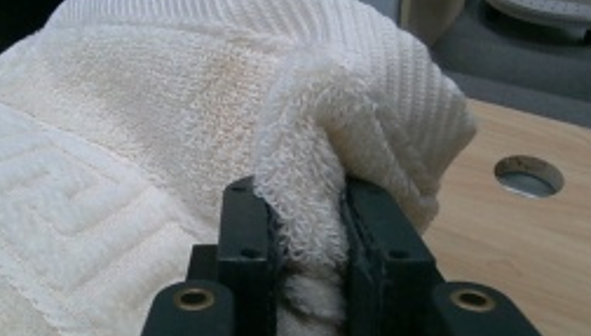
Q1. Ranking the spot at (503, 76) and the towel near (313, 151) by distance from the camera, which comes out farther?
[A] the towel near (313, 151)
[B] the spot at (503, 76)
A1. B

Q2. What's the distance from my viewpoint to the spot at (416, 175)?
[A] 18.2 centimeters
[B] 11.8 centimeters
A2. B

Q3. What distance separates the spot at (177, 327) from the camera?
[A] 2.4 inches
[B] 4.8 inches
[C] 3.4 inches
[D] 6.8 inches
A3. A

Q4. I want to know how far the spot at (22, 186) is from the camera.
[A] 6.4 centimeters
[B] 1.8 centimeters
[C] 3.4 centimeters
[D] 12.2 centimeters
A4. D

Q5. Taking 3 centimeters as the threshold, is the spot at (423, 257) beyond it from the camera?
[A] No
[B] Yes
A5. B

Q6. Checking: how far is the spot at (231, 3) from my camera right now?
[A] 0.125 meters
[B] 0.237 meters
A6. A

